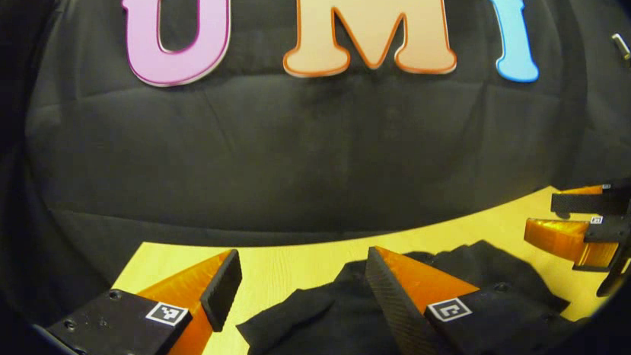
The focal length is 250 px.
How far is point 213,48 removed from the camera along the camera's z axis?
32.7 centimetres

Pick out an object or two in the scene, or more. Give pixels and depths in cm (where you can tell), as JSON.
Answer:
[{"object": "tabletop", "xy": [304, 265], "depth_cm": 35.9}, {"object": "black garment", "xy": [335, 345]}]

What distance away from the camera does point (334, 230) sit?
492mm

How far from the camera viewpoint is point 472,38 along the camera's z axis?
0.34 metres

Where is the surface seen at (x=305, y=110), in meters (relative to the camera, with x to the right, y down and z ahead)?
(-0.016, -0.124, 0.382)

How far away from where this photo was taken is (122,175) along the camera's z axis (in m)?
0.40

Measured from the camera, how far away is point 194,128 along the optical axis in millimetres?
379

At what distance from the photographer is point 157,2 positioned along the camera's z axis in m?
0.27

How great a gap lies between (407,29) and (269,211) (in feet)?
1.53

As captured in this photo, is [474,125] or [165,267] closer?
[165,267]

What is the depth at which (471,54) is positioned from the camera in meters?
0.35

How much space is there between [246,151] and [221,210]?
150mm

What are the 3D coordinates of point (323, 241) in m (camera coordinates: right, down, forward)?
(0.017, 0.147, 0.468)

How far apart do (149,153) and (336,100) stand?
1.221ft

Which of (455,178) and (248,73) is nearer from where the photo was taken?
(248,73)

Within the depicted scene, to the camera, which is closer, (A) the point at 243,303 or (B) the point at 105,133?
(A) the point at 243,303

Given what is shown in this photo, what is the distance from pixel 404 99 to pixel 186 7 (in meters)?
0.45

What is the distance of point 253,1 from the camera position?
0.962 feet
